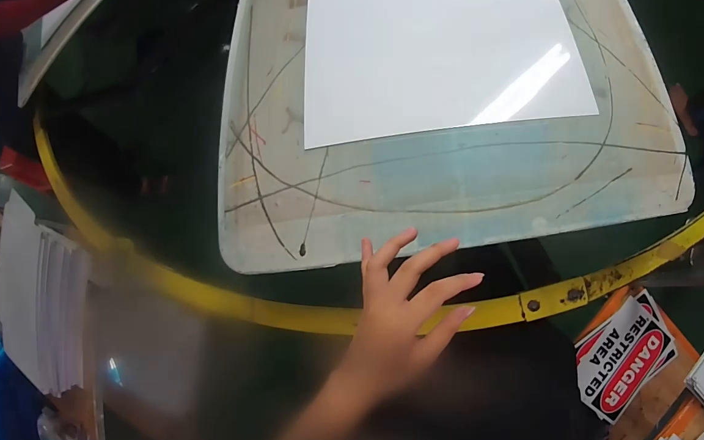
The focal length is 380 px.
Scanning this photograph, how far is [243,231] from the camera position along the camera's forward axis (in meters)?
0.432

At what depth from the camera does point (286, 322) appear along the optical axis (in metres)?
0.471

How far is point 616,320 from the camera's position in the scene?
93.3 centimetres

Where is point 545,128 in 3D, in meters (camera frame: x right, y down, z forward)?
(0.215, -0.106, 0.375)

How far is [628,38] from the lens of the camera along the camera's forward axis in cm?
36.5

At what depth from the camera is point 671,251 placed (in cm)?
43.6

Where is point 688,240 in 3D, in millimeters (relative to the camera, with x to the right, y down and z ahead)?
(543, 36, 430)

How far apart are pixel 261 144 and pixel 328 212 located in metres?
0.127

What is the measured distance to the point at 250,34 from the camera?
19.34 inches

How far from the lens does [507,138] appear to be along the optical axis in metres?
0.379

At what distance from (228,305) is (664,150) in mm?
600

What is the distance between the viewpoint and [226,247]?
0.431m

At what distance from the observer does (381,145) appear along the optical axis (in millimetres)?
409

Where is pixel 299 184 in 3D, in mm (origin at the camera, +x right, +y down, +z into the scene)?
(-61, -40, 429)
